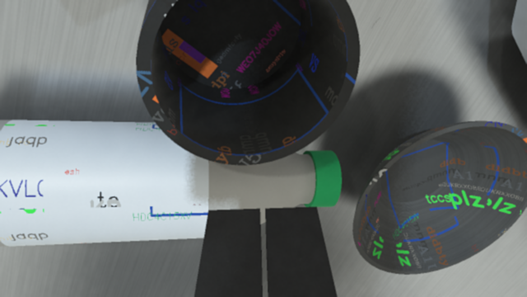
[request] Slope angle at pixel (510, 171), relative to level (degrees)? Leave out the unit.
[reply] 52
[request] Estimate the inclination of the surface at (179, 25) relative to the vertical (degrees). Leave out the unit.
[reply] 90
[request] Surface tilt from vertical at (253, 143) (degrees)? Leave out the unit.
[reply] 0
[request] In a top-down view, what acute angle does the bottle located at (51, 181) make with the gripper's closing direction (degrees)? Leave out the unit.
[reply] 9
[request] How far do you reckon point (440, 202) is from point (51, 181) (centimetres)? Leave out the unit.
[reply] 23.4
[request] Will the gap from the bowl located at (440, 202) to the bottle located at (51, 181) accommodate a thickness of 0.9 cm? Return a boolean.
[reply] true
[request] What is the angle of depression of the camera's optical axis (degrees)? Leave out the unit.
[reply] 55
